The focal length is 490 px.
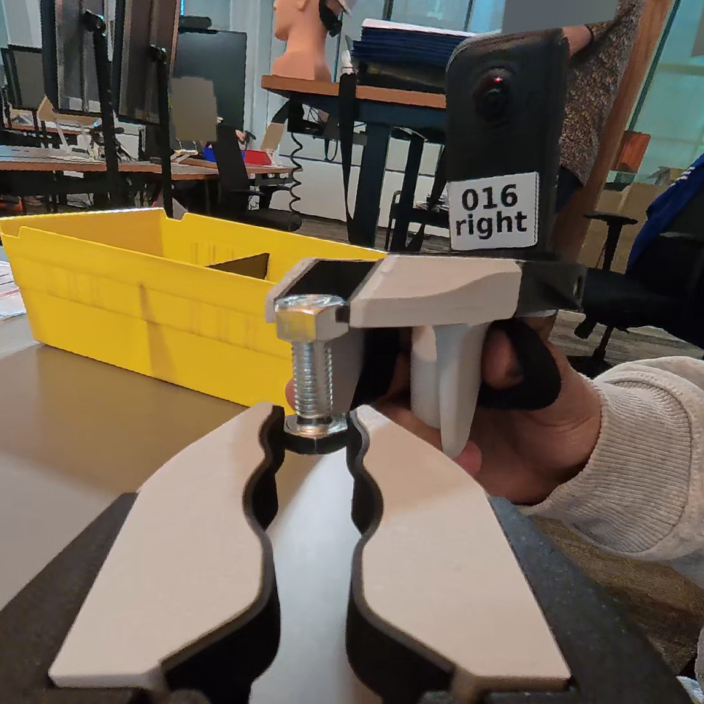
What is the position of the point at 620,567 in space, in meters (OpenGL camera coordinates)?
(0.740, -0.604, -1.331)

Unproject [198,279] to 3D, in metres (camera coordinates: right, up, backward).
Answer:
(-0.106, 0.046, -0.346)

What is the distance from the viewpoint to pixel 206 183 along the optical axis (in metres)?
4.13

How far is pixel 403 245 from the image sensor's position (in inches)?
105.52

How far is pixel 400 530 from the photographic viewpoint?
0.268ft

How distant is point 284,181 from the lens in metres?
4.71

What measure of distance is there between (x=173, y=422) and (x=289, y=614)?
18.8 centimetres

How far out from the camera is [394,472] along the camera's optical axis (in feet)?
0.32

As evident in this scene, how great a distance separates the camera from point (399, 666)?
62 millimetres

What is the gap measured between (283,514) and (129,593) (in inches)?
8.35

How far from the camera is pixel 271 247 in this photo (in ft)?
1.82

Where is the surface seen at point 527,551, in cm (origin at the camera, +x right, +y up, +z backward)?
(2.9, -3.3, -7.9)

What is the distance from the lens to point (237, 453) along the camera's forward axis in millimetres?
101

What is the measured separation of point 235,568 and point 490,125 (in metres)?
0.21

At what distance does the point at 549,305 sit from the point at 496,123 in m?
0.10

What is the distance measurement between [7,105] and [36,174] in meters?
2.08

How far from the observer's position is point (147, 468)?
29.0 centimetres
